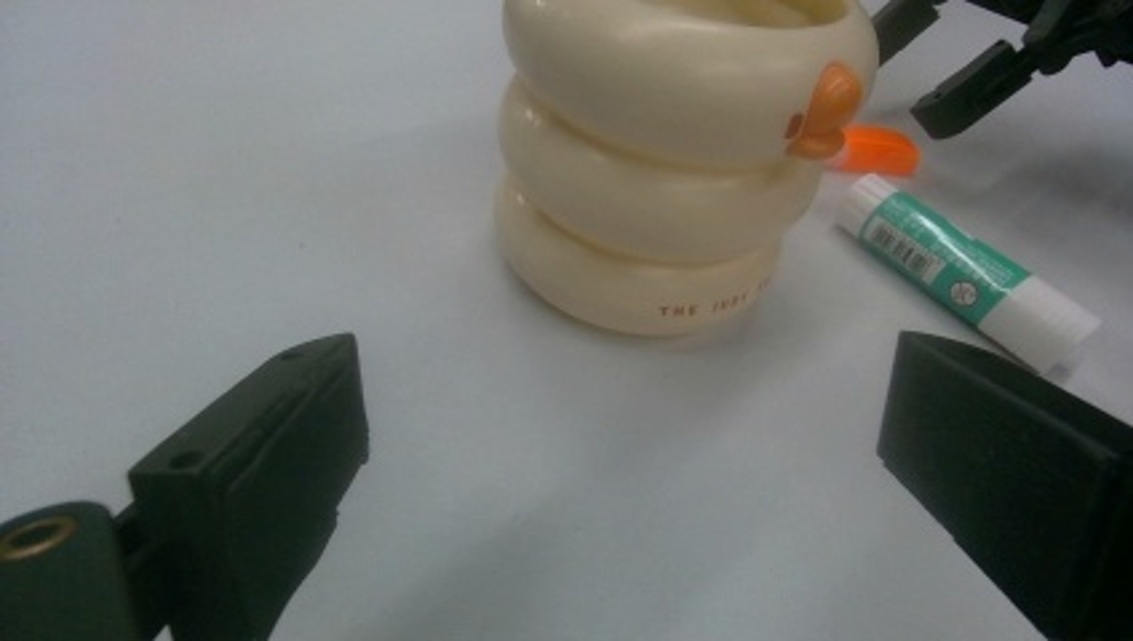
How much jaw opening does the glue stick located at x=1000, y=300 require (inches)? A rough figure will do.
1 in
